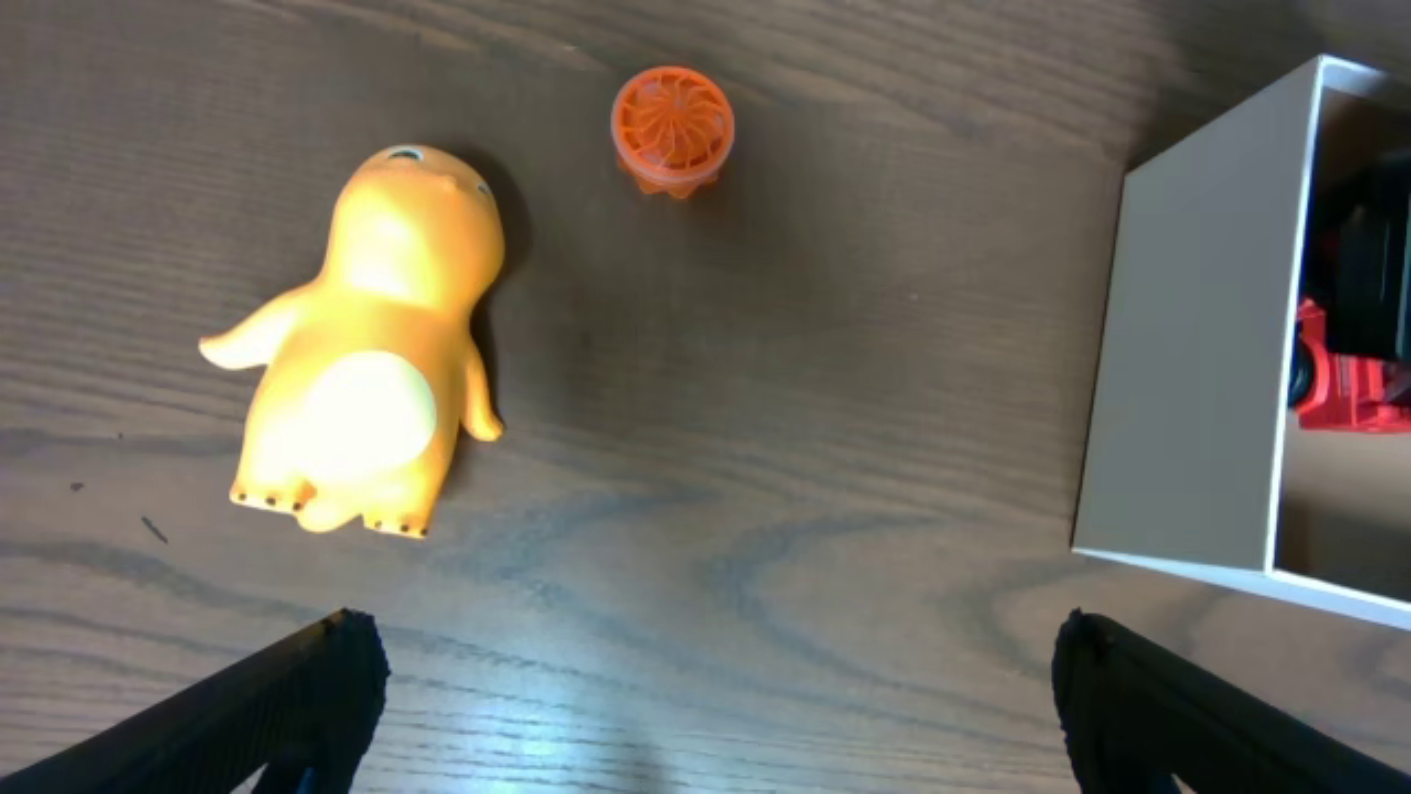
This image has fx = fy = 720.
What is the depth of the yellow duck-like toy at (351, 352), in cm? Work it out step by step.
Actual size ~ 11.7 cm
Endpoints: (350, 518), (354, 174)
Size in pixels = sqrt((354 - 350)**2 + (518 - 174)**2) = 344 px
Distance from the camera = focal length * actual size / size in pixels = 720 * 11.7 / 344 = 24.5 cm
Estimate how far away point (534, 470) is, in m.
0.296
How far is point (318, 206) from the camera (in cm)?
29.8
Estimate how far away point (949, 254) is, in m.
0.333
